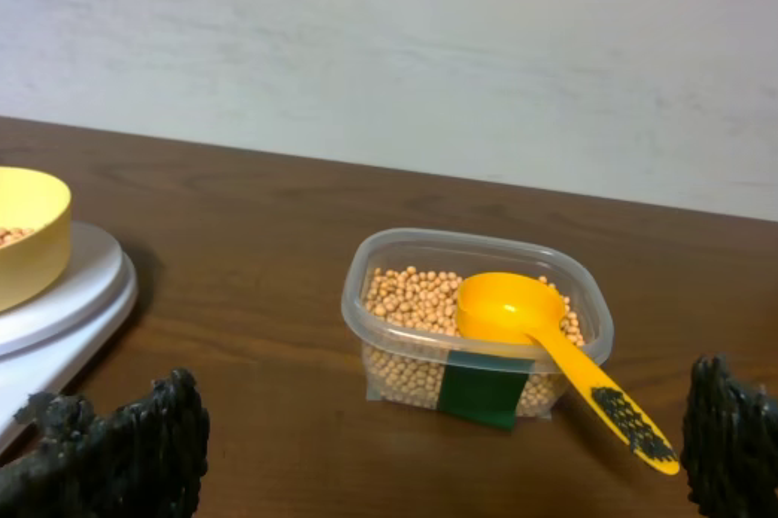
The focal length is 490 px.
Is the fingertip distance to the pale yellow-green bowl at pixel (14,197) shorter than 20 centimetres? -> no
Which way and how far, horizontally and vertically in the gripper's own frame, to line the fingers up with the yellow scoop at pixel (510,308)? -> 4.3 centimetres right / 8.1 centimetres down
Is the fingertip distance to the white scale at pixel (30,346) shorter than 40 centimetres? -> yes
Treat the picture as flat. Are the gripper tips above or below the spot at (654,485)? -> above
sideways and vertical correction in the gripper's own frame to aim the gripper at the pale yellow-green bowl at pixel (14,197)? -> 27.8 centimetres left / 2.9 centimetres down
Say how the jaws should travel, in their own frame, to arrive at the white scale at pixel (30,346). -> 22.8 centimetres left / 9.1 centimetres down / 14.8 centimetres forward
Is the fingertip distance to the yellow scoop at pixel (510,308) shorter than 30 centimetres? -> yes
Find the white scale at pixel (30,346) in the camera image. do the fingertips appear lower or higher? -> lower
